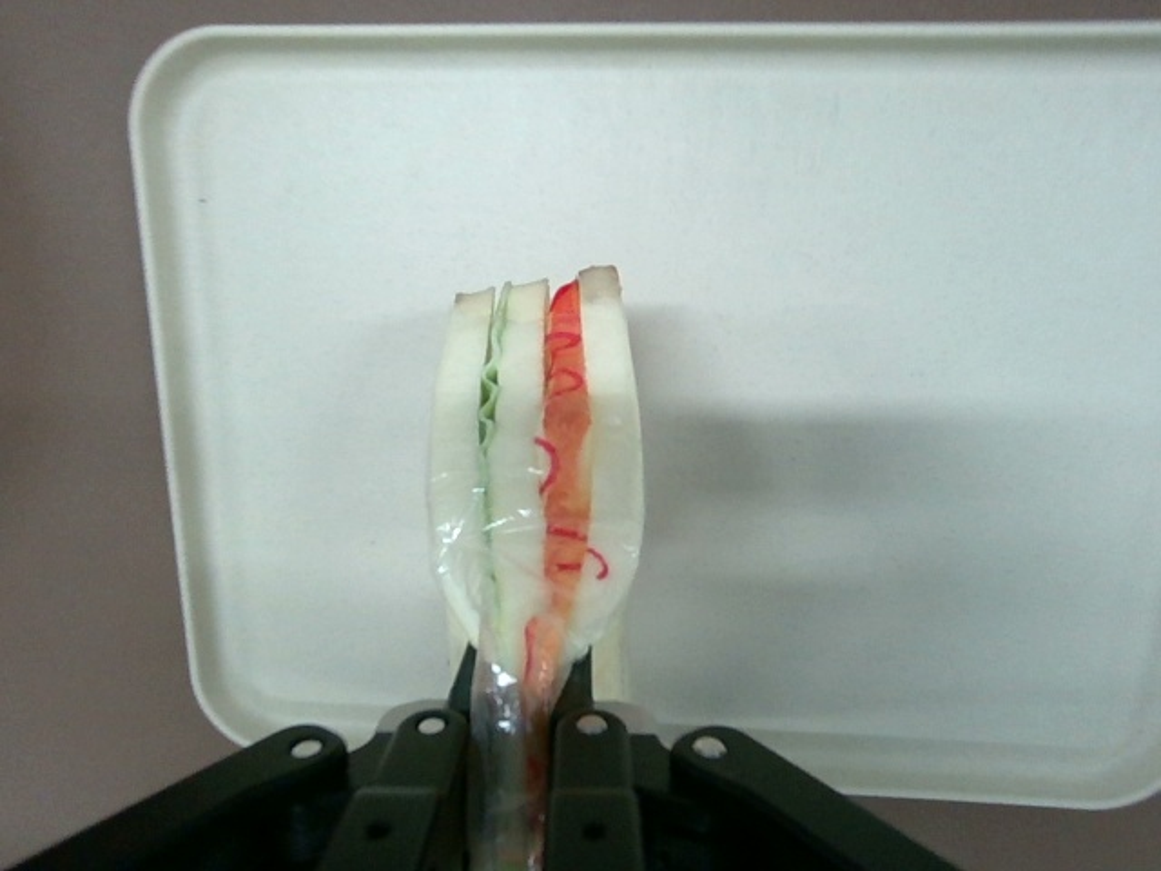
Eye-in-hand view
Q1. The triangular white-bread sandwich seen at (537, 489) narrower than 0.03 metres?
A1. No.

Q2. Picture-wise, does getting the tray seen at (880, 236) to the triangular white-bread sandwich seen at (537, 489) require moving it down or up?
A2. down

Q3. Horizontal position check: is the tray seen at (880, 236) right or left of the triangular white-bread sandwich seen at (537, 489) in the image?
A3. right

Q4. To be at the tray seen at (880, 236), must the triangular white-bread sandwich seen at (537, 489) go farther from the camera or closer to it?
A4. farther

